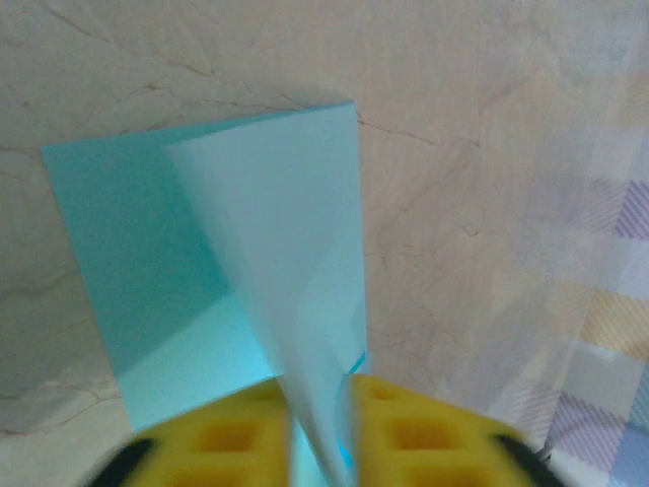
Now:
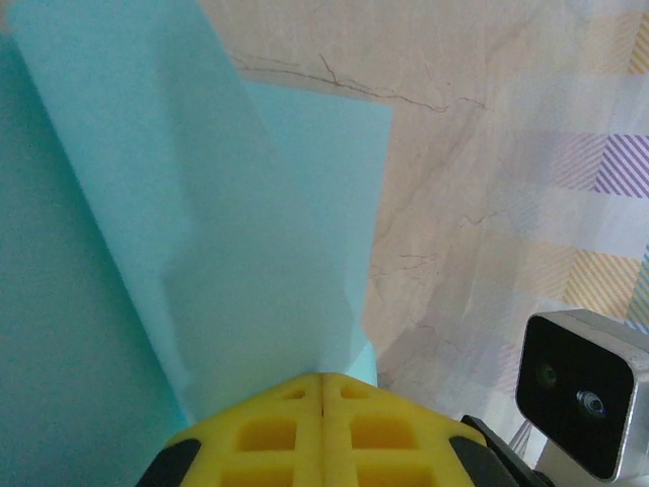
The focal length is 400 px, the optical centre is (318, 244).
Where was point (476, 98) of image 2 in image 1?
[470, 138]
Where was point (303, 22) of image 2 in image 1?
[344, 87]
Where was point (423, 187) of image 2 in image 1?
[423, 197]
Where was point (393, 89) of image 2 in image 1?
[401, 128]
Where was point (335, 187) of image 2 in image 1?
[357, 186]
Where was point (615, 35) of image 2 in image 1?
[627, 92]
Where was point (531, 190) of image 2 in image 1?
[532, 218]
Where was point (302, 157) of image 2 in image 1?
[337, 164]
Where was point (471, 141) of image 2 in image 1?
[466, 169]
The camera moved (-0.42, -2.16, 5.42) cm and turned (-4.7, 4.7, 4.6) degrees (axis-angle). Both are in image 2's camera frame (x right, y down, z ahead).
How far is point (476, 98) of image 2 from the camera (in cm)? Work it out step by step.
Same point in image 1: (470, 138)
Lens distortion: small
Without the rotation = (470, 138) rotated by (4.7, -4.7, -4.6) degrees = (427, 95)
Parallax in x = 427 - 476 = -49 px
Pixels from centre = 427 - 318 = 109 px
Depth = (focal length × move right - pixels from centre × move ahead) / parallax = (400 × (-0.42) - 109 × 5.42) / (-49) = (-168 - 590.78) / (-49) = -758.78 / (-49) = 15.5 cm
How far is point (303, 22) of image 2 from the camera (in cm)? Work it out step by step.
Same point in image 1: (344, 87)
Lens distortion: small
Without the rotation = (344, 87) rotated by (4.7, -4.7, -4.6) degrees = (297, 48)
Parallax in y = 48 - 22 = 26 px
Pixels from centre = 48 - 244 = -196 px
Depth = (focal length × move down - pixels from centre × move ahead) / parallax = (400 × (-2.16) - (-196) × 5.42) / 26 = (-864 - (-1062.32)) / 26 = 198.32 / 26 = 7.6 cm
